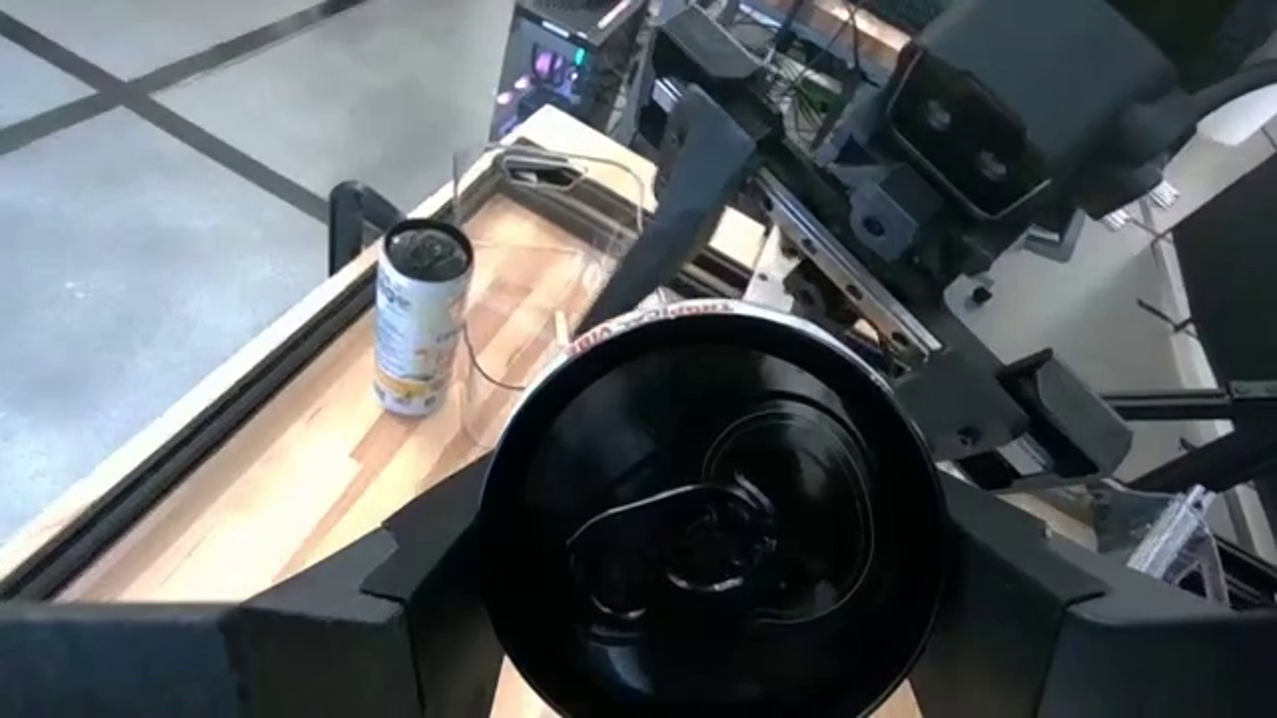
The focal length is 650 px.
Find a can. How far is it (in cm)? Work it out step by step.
Location: (427, 250)
Edges: (375, 315), (461, 320)
Apparent span = √((461 - 375)² + (320 - 315)²) = 86 px
Real span ≈ 5.5 cm
Depth = focal length · real span / apparent span = 650 · 5.5 / 86 = 41.6 cm
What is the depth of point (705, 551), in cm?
8.0
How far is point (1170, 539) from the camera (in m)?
0.595
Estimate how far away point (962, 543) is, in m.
0.076
